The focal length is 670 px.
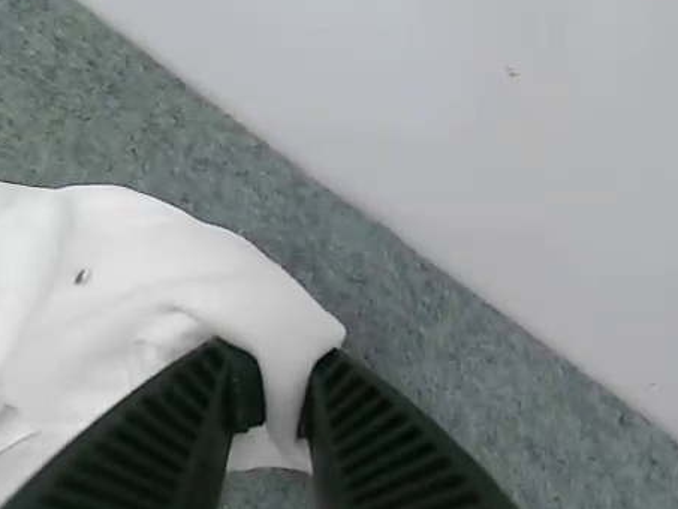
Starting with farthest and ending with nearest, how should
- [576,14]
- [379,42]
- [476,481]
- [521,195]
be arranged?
[521,195]
[379,42]
[576,14]
[476,481]

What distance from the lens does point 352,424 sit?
0.103 m

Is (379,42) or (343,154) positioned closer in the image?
(379,42)

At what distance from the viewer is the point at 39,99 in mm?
305

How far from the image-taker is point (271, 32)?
33.9 cm

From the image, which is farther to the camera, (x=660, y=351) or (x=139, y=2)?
(x=660, y=351)

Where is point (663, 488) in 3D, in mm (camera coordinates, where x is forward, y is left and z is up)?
(450, -208, -150)

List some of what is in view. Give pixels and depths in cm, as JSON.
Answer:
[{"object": "plain pale wall", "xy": [425, 8], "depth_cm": 30.3}]

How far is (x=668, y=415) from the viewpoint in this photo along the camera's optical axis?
47.0 cm

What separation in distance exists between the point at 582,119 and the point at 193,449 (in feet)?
0.924

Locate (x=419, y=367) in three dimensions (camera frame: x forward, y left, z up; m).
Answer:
(0.376, -0.044, -0.062)

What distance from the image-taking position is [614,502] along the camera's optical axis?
0.423 meters

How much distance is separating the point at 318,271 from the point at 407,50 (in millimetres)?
122

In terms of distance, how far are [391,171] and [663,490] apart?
0.274m

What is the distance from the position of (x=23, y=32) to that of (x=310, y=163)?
0.158m

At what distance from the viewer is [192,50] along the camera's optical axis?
35.4 centimetres

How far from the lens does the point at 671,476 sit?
457mm

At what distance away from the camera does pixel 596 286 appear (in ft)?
1.350
